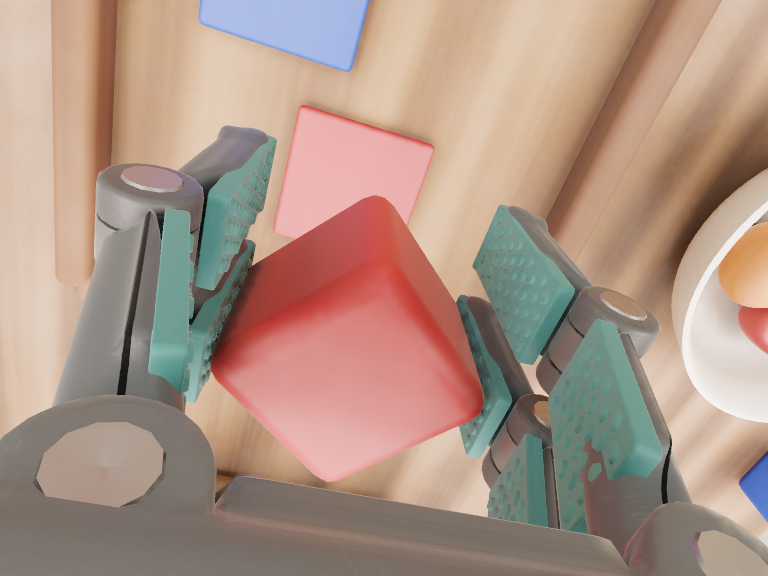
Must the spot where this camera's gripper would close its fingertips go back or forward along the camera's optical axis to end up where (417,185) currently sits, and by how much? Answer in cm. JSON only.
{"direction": "forward", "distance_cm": 9.1}

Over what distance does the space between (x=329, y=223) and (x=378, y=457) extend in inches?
2.33

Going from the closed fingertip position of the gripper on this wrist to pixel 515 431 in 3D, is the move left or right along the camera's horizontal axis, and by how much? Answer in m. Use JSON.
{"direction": "right", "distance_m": 0.033}

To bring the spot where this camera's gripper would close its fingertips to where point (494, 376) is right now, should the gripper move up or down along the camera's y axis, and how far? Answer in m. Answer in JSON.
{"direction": "down", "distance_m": 0.023}

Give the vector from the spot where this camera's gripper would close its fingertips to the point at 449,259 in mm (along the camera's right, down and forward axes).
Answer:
(37, -12, 116)

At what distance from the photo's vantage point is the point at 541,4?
0.191m

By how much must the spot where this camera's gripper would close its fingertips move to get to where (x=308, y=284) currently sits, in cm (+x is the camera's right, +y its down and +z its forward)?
(-1.1, 0.1, -2.5)

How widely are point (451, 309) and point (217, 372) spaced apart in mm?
61

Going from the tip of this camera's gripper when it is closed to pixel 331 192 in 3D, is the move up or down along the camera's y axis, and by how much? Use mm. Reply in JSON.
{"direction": "up", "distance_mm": 40}

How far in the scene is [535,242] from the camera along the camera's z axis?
0.115m

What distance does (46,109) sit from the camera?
0.703ft

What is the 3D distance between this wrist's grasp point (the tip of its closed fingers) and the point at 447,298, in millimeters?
23

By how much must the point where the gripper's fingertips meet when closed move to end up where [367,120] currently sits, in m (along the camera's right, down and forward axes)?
(-0.002, -0.069, 0.081)

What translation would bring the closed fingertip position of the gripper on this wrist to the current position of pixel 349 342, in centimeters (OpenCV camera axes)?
(-0.2, 1.3, -2.9)

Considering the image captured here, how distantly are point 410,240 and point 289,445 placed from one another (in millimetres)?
58

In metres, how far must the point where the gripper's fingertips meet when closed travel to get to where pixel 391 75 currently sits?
0.112

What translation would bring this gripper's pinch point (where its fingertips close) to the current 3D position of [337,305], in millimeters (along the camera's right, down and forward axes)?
(-4, 6, -33)

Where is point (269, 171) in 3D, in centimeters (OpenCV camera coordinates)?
(-2.9, -3.0, 12.7)

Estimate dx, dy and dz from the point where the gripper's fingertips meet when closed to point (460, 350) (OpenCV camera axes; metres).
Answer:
(0.022, 0.016, -0.017)

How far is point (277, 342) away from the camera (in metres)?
0.100
